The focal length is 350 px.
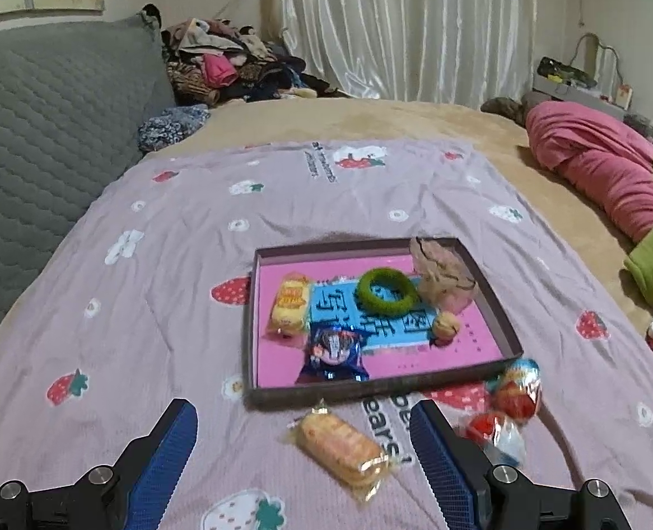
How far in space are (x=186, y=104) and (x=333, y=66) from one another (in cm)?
113.7

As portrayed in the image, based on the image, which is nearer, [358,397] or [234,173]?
[358,397]

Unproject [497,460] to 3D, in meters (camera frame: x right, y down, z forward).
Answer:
(0.146, 0.156, 0.228)

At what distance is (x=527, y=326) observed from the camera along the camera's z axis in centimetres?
39.9

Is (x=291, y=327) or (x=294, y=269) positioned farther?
(x=294, y=269)

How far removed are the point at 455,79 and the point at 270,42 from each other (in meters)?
1.440

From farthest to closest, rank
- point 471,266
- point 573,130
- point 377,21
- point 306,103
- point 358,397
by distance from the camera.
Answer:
point 377,21 > point 306,103 > point 573,130 > point 471,266 > point 358,397

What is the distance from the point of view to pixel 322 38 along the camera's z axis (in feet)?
6.685

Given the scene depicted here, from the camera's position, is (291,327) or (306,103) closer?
(291,327)

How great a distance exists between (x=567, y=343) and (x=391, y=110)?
1182 millimetres

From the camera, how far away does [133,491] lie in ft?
0.188

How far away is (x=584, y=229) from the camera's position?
0.619 meters

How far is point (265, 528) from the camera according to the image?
0.721 feet

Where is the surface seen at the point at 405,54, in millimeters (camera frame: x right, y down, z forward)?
(603, -1596, 2206)

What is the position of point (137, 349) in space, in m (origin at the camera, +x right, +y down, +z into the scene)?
(-0.229, 0.097, 0.366)

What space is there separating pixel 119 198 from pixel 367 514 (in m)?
0.760

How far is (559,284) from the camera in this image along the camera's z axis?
18.09 inches

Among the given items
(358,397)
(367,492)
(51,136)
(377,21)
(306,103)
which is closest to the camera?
(367,492)

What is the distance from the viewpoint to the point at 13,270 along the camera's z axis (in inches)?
18.11

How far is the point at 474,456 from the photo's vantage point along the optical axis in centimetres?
7.7

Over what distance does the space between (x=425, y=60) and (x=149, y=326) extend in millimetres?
2688

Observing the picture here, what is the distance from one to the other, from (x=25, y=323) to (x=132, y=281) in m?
0.197

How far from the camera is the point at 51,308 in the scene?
1.330 feet
